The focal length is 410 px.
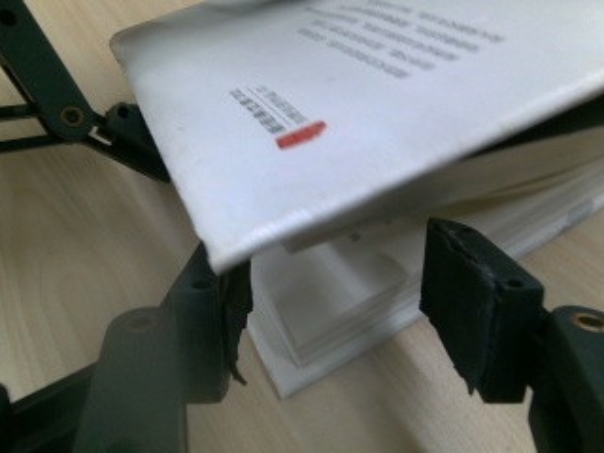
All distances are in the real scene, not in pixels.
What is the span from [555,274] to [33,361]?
177 mm

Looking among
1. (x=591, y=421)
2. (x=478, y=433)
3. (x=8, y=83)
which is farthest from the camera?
(x=8, y=83)

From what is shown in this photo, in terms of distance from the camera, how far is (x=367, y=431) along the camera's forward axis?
11.8 centimetres

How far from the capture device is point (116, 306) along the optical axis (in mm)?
141

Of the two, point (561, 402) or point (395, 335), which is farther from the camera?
point (395, 335)

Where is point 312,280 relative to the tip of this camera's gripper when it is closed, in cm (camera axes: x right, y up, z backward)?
(-0.5, -1.0, -1.5)

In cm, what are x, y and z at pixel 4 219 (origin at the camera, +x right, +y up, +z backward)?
(-11.8, 0.3, -16.1)

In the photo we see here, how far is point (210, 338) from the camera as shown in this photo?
69 millimetres

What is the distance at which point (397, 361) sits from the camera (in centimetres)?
12.8

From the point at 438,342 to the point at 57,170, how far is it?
0.542ft

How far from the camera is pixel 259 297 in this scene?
0.425 ft

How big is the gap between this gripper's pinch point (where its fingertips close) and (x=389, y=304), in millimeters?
24

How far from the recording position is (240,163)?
64 millimetres

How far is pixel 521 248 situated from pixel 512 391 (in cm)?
8.1

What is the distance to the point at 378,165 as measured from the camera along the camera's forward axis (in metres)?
0.057

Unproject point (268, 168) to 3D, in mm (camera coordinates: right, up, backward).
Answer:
(-5, 9, -61)

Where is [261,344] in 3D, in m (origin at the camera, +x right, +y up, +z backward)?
(-0.012, -0.035, -0.123)

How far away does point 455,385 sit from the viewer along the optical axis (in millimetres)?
124

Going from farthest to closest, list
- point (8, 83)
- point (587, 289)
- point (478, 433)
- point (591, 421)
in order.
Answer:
1. point (8, 83)
2. point (587, 289)
3. point (478, 433)
4. point (591, 421)

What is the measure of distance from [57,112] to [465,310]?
117 millimetres

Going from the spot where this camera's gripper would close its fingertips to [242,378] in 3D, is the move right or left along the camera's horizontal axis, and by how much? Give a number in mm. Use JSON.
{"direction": "left", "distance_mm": 27}

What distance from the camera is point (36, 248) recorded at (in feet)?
0.506

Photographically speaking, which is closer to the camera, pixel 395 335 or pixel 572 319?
pixel 572 319

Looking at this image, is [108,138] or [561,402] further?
[108,138]

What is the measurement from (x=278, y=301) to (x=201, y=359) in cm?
5.6

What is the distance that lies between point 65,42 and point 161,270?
0.158 metres

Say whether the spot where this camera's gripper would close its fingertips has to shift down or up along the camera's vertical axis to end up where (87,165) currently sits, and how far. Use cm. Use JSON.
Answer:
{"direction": "up", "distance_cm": 3.3}
